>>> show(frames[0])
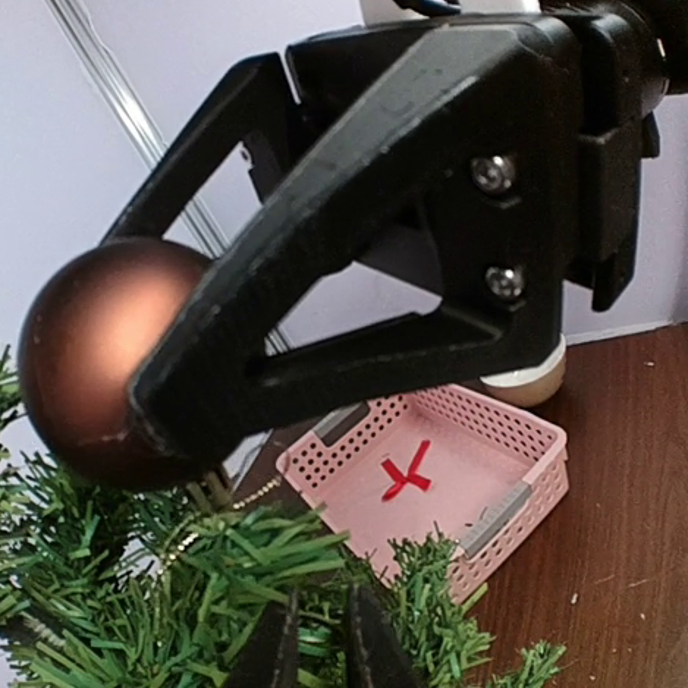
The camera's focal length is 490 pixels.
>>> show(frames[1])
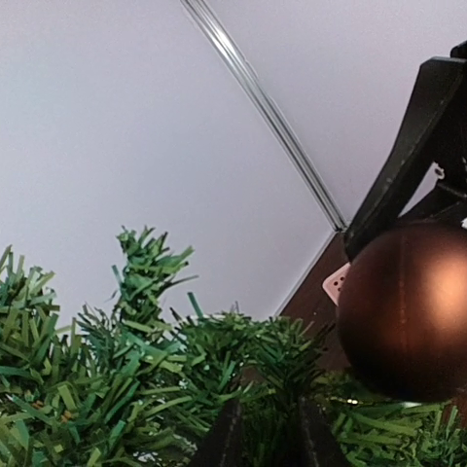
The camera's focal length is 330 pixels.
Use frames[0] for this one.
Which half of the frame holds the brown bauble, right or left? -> left
